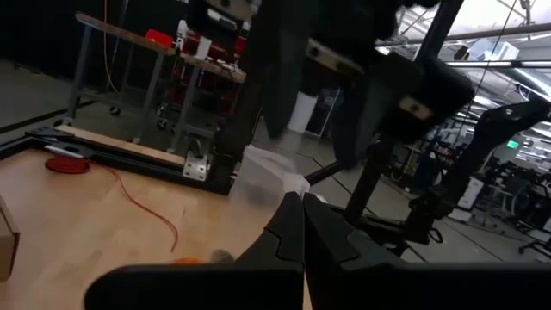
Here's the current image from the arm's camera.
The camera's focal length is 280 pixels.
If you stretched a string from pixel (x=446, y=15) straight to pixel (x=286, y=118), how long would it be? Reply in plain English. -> Around 67cm.
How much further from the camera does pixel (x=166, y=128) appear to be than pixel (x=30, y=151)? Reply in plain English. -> Just about 290cm.
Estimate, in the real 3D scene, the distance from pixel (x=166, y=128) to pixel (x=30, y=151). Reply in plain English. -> Just about 306cm.
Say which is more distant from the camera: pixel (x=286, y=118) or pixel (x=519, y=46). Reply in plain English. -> Pixel (x=519, y=46) is further.
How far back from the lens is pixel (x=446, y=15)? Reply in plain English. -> Estimated at 61cm.
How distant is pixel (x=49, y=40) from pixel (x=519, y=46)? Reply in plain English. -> approx 637cm
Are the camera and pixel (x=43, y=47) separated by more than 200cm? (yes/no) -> yes
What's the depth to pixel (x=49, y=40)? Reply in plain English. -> I'd say 363cm.
